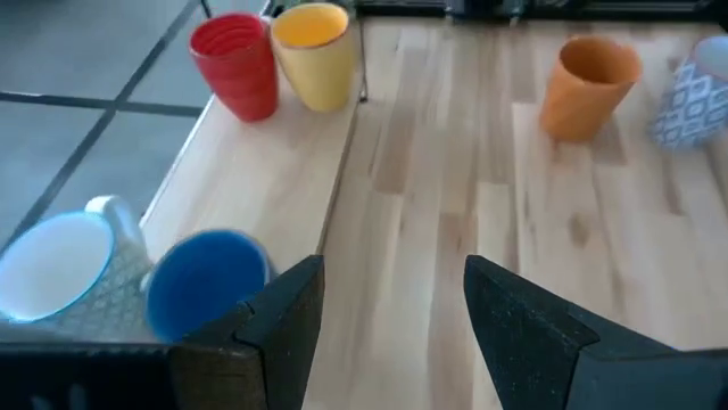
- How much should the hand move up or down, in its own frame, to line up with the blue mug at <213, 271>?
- down by 8.9 centimeters
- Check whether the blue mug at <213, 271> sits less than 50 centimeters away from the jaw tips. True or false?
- true
